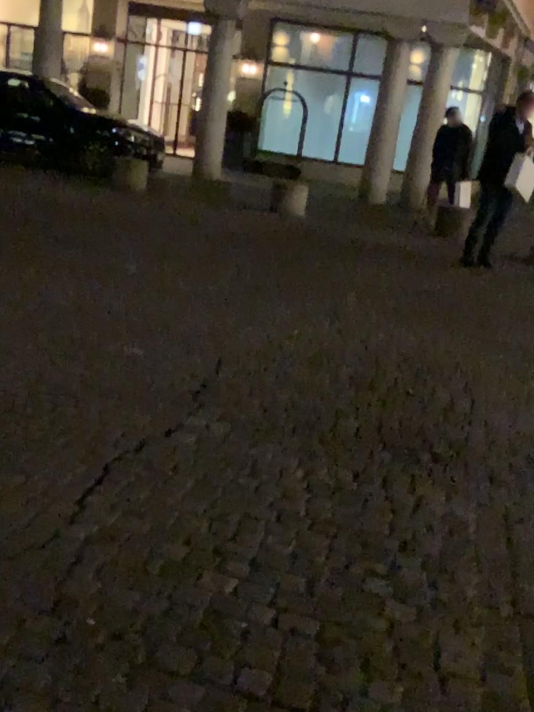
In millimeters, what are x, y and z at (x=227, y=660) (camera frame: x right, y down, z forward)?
(-89, 691, 2175)

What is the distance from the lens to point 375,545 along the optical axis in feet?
9.60

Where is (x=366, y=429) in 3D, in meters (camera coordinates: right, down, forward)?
(0.41, 0.30, 4.04)

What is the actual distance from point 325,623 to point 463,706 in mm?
412

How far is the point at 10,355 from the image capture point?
14.0 feet

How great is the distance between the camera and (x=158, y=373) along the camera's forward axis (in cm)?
435

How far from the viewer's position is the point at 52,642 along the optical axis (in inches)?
83.6

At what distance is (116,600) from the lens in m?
2.35

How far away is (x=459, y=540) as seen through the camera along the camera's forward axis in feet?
10.1

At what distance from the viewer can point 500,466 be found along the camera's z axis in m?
3.87

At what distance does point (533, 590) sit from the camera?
2804 mm

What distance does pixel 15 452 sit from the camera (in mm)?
3175

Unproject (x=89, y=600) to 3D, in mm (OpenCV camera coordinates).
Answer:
(-432, 593, 2327)
